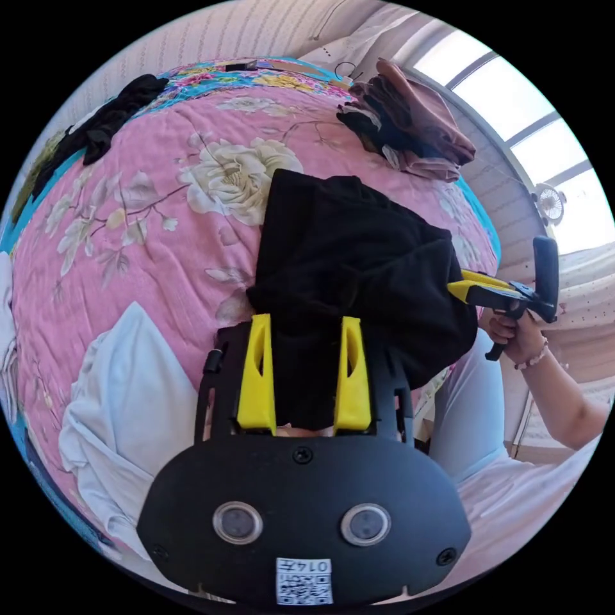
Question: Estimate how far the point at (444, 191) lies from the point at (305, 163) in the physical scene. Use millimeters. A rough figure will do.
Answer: 453 mm

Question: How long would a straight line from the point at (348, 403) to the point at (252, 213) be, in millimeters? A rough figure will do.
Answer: 206 mm

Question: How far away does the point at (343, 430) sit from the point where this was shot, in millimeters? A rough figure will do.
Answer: 61 mm

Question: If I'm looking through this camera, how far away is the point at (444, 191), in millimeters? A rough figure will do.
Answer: 366 mm

